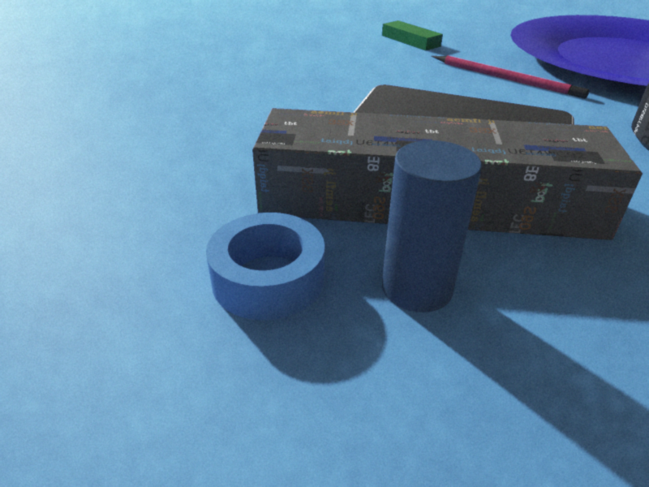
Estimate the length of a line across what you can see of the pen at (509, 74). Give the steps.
Actual span ~ 13.5 cm
Edge pixels: (434, 56), (588, 94)
Span in the image = sqrt((588 - 434)**2 + (94 - 56)**2) = 159 px
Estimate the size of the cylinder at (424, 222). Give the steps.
Actual span ~ 6.9 cm
Edge pixels: (405, 308), (443, 141)
Span in the image = sqrt((443 - 405)**2 + (308 - 141)**2) = 171 px
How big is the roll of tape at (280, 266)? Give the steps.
Actual span ~ 4.7 cm
Edge pixels: (208, 266), (324, 266)
Span in the image = 324 - 208 = 116 px
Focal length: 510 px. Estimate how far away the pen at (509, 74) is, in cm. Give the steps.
Distance from the camera = focal length * actual span / span in the image = 510 * 13.5 / 159 = 43.3 cm
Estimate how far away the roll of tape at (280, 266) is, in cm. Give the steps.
Distance from the camera = focal length * actual span / span in the image = 510 * 4.7 / 116 = 20.7 cm
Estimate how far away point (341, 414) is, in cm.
17.3
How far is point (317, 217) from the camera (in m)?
0.263
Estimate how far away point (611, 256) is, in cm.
24.2
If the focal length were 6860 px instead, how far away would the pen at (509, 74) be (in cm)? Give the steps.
Distance from the camera = focal length * actual span / span in the image = 6860 * 13.5 / 159 = 582.5 cm
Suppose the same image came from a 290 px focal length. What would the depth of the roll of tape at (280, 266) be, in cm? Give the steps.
Distance from the camera = focal length * actual span / span in the image = 290 * 4.7 / 116 = 11.8 cm
